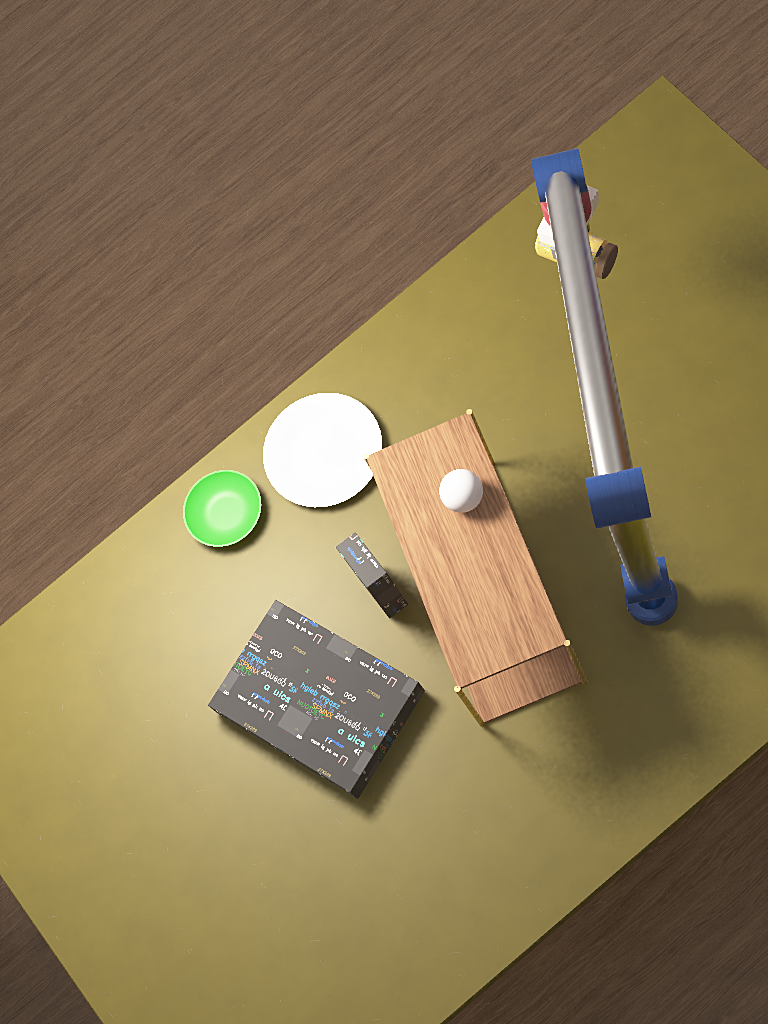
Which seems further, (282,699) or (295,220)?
(295,220)

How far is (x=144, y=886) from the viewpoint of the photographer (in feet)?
10.075

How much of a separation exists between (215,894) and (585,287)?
3.866 ft

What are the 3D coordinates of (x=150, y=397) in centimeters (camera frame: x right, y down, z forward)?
(-53.8, -26.4, 436.7)

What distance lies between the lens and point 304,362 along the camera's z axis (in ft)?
14.150

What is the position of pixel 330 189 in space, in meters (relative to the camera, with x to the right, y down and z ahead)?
(-0.126, -0.757, 4.451)

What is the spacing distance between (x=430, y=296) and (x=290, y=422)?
33.2 centimetres

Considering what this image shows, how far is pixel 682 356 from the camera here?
3.182 meters

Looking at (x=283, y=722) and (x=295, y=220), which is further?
(x=295, y=220)

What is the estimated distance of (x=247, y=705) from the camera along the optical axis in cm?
307.7

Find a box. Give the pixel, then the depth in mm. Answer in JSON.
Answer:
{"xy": [372, 575], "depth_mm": 2981}

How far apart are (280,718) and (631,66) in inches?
80.58

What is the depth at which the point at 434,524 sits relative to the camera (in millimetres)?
2924

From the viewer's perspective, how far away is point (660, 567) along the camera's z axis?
291.6 cm

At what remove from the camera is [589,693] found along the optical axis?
9.916ft

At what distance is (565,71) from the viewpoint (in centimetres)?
442.4

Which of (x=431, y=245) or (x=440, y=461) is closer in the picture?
(x=440, y=461)

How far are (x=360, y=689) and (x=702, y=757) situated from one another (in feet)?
1.806

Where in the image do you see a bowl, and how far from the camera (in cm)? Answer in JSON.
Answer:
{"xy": [222, 508], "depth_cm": 326.3}
